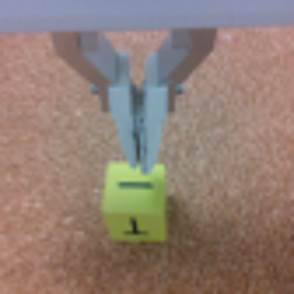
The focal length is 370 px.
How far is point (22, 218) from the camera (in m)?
0.24
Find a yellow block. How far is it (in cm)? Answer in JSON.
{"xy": [134, 204], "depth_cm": 20.4}
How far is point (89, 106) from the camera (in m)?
0.31
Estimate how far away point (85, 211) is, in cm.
24.3
